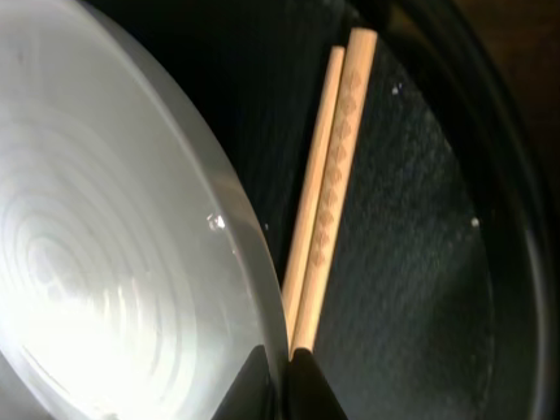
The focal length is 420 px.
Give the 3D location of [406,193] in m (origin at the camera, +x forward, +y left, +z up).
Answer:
(0.136, -0.040, 0.005)

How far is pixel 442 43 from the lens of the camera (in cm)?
11.3

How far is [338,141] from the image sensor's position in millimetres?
132

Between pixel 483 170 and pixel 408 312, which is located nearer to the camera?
pixel 483 170

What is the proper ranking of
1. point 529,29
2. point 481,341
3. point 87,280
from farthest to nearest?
point 87,280, point 481,341, point 529,29

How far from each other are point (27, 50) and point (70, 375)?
13.1cm

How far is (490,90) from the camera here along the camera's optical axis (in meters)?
0.112

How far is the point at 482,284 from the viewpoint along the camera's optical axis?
0.137m

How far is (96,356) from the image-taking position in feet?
0.562

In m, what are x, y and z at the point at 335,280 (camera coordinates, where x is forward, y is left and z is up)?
(0.150, -0.020, -0.025)

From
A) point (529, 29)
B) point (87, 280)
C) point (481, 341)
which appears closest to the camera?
point (529, 29)

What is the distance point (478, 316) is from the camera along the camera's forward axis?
0.141m

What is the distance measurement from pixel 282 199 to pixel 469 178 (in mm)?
60

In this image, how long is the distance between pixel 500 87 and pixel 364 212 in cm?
5.3

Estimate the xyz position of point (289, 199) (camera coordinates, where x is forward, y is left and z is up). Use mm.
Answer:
(146, -3, 4)

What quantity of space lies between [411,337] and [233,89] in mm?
106

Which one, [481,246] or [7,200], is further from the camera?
[7,200]

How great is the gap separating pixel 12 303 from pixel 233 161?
0.396 feet

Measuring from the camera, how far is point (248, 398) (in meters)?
0.068

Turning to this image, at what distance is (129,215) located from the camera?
15.1 centimetres

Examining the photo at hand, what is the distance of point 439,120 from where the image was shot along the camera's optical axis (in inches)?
4.95

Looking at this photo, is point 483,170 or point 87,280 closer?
point 483,170

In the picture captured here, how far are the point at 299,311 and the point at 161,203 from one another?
0.205 ft
